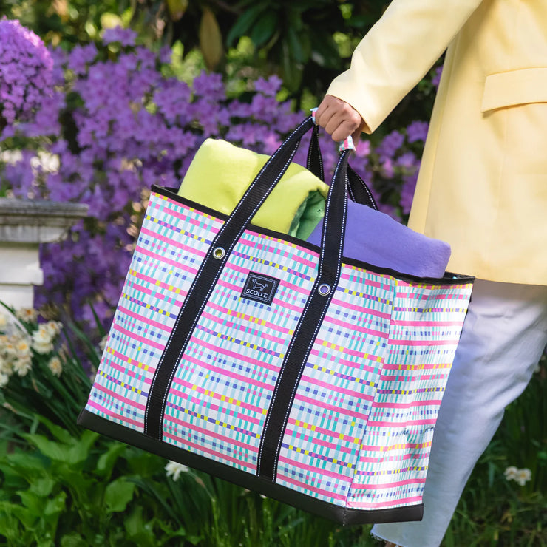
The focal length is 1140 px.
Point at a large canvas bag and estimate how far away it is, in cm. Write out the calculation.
Location: (279, 358)
Edges: (126, 281), (430, 432)
Apparent size = sqrt((430 - 126)^2 + (432 - 281)^2) = 339 px
Physical size ≈ 55.9 cm
Distance from the camera = focal length * physical size / apparent size = 1140 * 55.9 / 339 = 188.0 cm
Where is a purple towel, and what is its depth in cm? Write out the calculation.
Location: (389, 243)
Edges: (319, 222), (446, 264)
Apparent size = sqrt((446 - 319)^2 + (264 - 222)^2) = 134 px
Physical size ≈ 22.0 cm
Distance from the camera = focal length * physical size / apparent size = 1140 * 22.0 / 134 = 187.2 cm
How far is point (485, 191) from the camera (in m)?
2.01
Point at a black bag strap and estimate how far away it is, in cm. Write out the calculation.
Location: (304, 323)
Edges: (159, 438), (313, 122)
Apparent size = sqrt((313 - 159)^2 + (438 - 122)^2) = 352 px
Physical size ≈ 58.5 cm
Distance from the camera = focal length * physical size / apparent size = 1140 * 58.5 / 352 = 189.5 cm
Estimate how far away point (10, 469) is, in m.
2.33
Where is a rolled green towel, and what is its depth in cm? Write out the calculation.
Location: (237, 174)
Edges: (190, 165), (323, 211)
Apparent size = sqrt((323 - 190)^2 + (211 - 165)^2) = 141 px
Physical size ≈ 23.9 cm
Distance from the camera = focal length * physical size / apparent size = 1140 * 23.9 / 141 = 193.2 cm
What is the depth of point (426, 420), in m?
1.95
